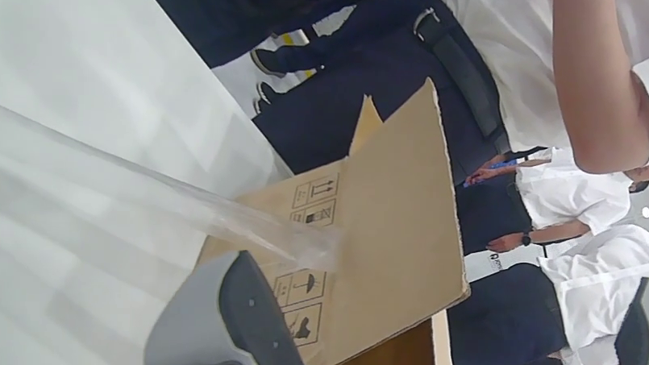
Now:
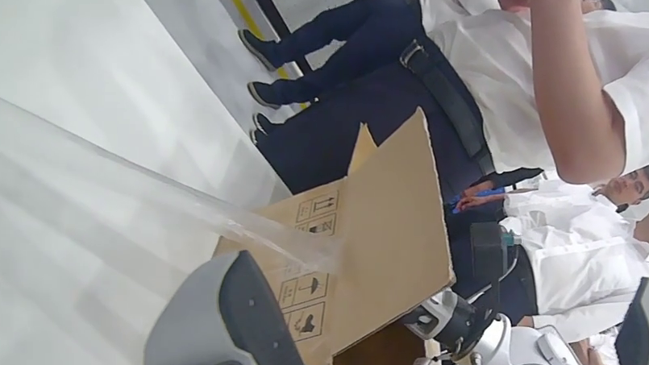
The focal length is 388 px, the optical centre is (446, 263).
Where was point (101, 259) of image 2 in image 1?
[73, 255]
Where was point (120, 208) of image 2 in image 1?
[94, 195]
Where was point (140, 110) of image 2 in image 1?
[116, 83]
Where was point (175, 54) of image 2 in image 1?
[157, 18]
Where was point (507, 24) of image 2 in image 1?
out of view
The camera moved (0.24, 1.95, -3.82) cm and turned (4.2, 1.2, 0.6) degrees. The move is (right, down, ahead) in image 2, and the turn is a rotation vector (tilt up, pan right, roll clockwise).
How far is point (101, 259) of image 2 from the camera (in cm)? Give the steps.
Same point in image 1: (73, 255)
Lens distortion: too large to triangulate
Depth by eye ≈ 30.1 cm
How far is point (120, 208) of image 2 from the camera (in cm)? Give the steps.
Same point in image 1: (94, 195)
Lens distortion: too large to triangulate
Depth by eye ≈ 33.0 cm
